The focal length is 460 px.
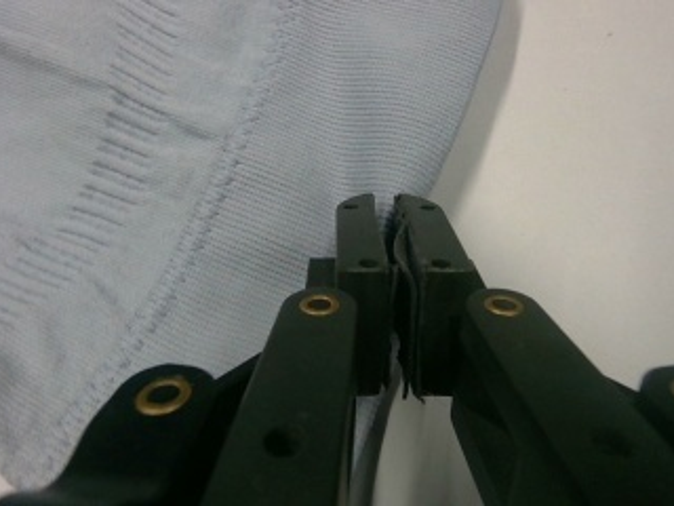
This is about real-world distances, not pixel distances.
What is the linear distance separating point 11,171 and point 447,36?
133 millimetres

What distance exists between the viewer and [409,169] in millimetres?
109

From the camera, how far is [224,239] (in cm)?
11.4

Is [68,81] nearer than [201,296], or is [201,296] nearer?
[201,296]

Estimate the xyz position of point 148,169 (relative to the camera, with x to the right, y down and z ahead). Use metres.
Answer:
(-0.052, -0.023, 0.129)

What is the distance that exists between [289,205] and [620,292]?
8.0 centimetres

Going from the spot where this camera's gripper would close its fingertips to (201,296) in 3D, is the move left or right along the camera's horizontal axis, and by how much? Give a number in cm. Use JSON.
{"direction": "left", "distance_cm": 4.6}

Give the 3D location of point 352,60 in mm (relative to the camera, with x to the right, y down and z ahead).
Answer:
(4, -53, 126)

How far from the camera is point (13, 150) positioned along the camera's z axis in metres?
0.141

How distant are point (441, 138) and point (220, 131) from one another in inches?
2.37

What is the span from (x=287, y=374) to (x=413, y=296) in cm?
3.1

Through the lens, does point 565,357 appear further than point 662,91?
No

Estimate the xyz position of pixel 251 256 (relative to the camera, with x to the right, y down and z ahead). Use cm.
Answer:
(-2.1, 0.1, 11.3)

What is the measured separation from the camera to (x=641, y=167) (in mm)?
111

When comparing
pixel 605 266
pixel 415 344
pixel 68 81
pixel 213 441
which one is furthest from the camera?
pixel 68 81

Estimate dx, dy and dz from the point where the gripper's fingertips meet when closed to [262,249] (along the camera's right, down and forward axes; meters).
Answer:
(-0.032, -0.003, 0.002)

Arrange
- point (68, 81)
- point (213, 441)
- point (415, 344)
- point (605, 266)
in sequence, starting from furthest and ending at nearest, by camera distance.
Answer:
point (68, 81) → point (605, 266) → point (415, 344) → point (213, 441)

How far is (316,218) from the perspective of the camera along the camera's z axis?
0.376 feet

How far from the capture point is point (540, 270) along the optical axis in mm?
106

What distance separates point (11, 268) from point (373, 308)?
10.4 cm

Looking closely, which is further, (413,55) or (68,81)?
(68,81)

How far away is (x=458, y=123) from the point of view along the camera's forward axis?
11.5 cm

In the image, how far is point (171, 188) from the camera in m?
0.125

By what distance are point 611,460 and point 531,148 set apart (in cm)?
9.1

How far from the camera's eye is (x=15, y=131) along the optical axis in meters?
0.144

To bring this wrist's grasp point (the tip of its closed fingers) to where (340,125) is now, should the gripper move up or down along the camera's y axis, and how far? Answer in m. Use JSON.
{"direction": "up", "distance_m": 0.035}

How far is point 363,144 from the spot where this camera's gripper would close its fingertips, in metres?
0.031
